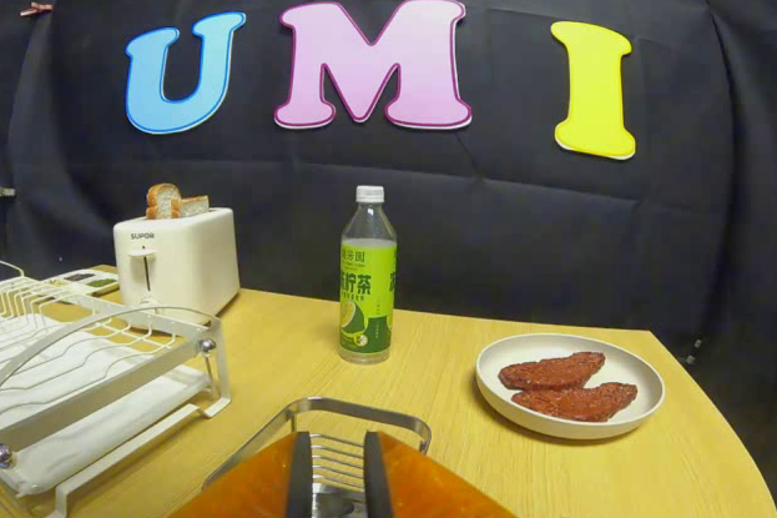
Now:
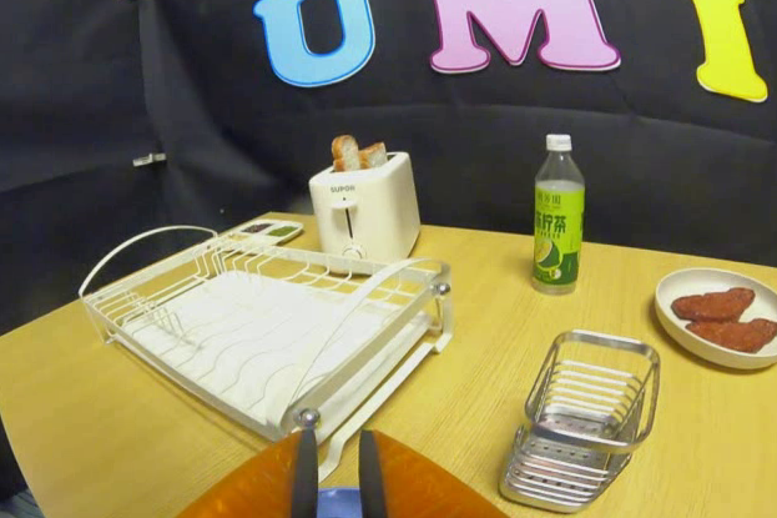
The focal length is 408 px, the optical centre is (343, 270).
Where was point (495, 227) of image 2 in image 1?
[316, 294]
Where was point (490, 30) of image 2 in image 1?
[341, 84]
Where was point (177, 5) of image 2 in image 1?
[65, 35]
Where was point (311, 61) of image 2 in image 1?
[162, 107]
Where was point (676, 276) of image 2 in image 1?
[507, 342]
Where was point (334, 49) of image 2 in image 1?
[187, 96]
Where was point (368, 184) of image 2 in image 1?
[168, 232]
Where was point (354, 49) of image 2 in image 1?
[206, 97]
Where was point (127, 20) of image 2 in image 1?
[18, 43]
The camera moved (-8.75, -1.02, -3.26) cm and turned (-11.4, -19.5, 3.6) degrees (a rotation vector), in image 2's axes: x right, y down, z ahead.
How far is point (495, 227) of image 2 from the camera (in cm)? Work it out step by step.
In image 1: (316, 294)
Lens distortion: too large to triangulate
Depth ≈ 75.4 cm
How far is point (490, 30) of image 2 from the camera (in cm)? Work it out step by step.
In image 1: (341, 84)
Lens distortion: too large to triangulate
Depth ≈ 57.0 cm
